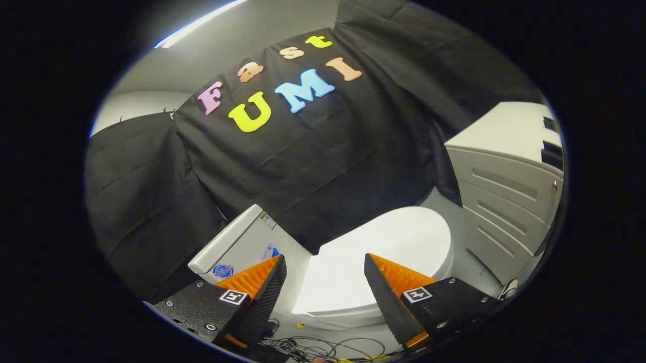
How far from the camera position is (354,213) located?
1.164 m

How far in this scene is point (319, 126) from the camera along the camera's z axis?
1068 mm

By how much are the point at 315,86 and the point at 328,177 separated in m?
0.806

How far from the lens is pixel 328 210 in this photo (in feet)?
3.804

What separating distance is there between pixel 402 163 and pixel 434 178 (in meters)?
0.336

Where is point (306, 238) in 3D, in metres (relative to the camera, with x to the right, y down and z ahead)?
(-0.157, 0.442, 1.203)

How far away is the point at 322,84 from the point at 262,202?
1.121 m

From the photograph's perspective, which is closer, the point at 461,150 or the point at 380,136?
the point at 461,150

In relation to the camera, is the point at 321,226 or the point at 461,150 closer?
the point at 461,150

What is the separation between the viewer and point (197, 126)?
41.39 inches

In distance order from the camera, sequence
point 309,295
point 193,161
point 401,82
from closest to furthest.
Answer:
point 309,295, point 401,82, point 193,161

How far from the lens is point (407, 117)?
1.008 meters

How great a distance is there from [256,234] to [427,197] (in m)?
1.090

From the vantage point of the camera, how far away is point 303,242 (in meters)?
1.210

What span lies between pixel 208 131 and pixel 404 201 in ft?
5.657

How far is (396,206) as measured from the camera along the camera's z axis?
1.161m

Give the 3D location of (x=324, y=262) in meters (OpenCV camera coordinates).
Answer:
(-0.009, 0.271, 0.478)

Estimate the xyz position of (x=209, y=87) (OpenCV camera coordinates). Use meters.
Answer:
(-1.194, -1.166, 1.024)

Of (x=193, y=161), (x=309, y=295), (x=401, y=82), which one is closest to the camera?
(x=309, y=295)

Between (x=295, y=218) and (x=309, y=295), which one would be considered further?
(x=295, y=218)

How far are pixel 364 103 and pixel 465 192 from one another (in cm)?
97.8

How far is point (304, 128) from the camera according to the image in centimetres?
107.3

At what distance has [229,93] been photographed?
3.423 ft
